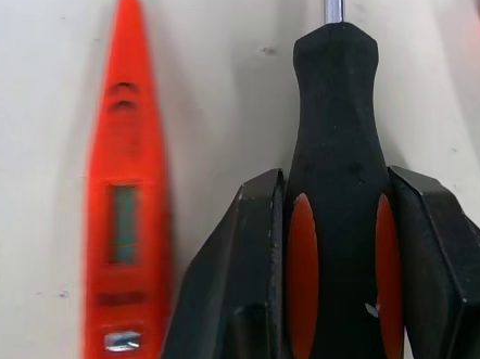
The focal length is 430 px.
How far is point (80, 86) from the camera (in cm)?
10.5
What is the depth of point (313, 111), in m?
0.09
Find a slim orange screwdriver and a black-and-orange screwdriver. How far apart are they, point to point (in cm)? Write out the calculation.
Slim orange screwdriver: pixel (127, 246), depth ≈ 8.6 cm
Black-and-orange screwdriver: pixel (344, 315), depth ≈ 7.2 cm
Gap in the image plane ≈ 4.3 cm
Depth gap = 8.6 - 7.2 = 1.4 cm
Straight-line distance = sqrt(gap in the image plane^2 + depth gap^2) = sqrt(4.3^2 + 1.4^2) = 4.5 cm
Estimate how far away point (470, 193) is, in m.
0.10
